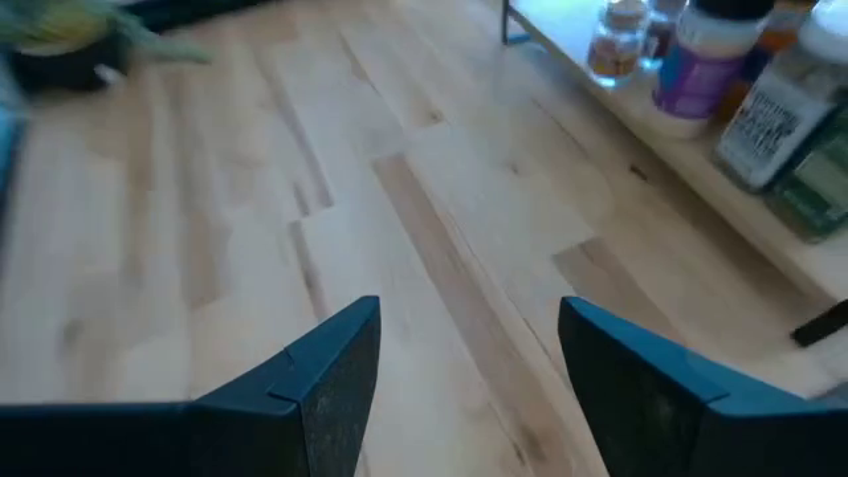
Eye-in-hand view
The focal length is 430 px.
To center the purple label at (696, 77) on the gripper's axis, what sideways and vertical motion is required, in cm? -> You'd move 16.3 centimeters to the right and 5.8 centimeters up.
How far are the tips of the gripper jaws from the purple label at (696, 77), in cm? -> It's 26.8 centimeters.
